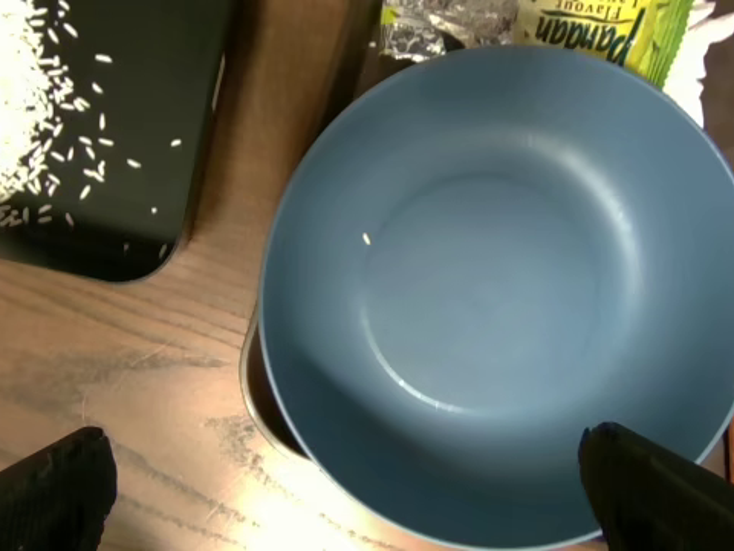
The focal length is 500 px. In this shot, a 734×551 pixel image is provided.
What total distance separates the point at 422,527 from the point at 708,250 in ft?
0.55

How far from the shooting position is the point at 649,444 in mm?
79

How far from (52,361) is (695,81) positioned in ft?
1.07

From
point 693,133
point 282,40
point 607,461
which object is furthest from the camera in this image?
point 282,40

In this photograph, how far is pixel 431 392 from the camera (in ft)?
0.81

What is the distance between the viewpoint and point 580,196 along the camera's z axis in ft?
0.79

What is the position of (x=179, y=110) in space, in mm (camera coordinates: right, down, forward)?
(-89, -78, 230)

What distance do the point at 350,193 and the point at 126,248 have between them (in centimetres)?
11.0

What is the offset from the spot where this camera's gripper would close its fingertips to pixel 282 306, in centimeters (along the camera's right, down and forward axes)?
(-3.0, -2.1, 10.8)

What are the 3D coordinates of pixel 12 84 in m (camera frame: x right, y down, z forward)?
(-0.166, -0.089, 0.223)

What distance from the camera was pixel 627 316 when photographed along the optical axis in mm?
245

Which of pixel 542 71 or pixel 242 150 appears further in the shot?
pixel 242 150

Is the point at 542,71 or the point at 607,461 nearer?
the point at 607,461

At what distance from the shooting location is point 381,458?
0.22 metres

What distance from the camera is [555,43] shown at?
22.1 centimetres

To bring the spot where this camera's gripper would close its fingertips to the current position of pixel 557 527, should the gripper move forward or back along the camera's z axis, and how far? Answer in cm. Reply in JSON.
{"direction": "forward", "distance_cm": 11.1}

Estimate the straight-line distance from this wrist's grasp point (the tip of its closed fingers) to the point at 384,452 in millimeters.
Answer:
136

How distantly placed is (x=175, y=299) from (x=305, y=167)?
9.9 cm

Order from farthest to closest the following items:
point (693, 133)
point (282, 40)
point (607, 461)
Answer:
point (282, 40), point (693, 133), point (607, 461)

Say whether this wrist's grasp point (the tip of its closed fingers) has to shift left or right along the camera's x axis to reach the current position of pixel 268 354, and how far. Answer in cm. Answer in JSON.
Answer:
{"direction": "left", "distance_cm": 3.3}

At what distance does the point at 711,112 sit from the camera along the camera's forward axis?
251mm

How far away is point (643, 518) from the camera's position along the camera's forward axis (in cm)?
7.8

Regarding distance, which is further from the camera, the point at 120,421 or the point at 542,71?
the point at 120,421

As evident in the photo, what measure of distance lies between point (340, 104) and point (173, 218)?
0.315ft

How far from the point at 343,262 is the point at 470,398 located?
0.09 m

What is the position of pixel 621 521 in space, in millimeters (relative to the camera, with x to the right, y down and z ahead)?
(42, 41, 84)

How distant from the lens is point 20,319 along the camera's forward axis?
0.23 metres
